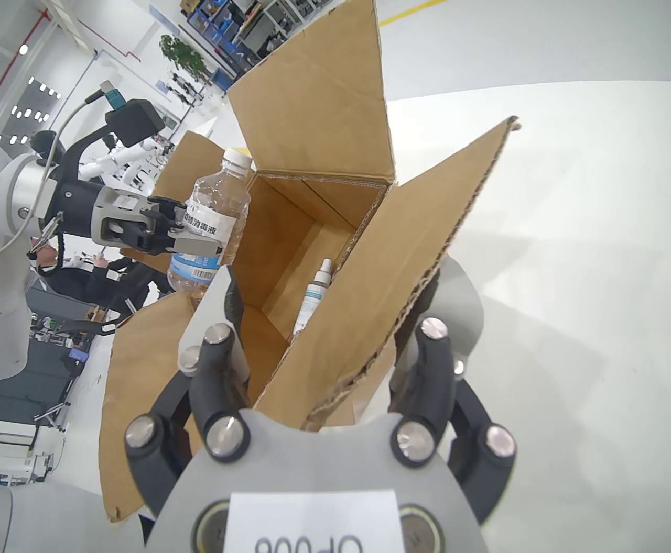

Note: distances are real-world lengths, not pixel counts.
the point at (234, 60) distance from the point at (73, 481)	689 cm
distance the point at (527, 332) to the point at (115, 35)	826 cm
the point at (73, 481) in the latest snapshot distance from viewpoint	255 cm
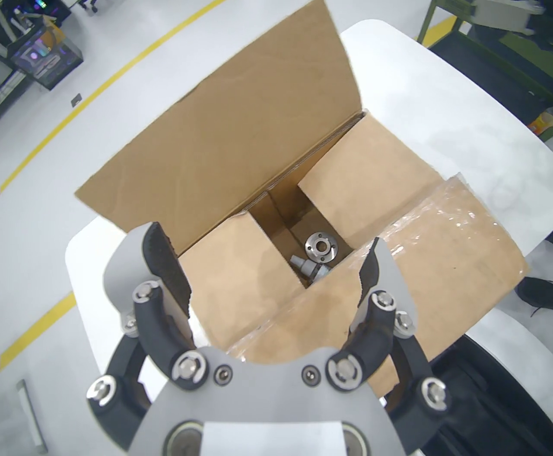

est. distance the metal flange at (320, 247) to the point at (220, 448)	34 cm
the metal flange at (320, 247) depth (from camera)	37 cm
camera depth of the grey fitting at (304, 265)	35 cm
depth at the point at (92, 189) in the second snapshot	19 cm
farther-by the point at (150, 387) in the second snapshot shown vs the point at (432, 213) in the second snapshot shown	18 cm
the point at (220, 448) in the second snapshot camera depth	5 cm
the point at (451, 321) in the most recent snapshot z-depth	18 cm
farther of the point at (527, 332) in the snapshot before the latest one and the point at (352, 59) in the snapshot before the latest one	The point at (527, 332) in the snapshot before the latest one
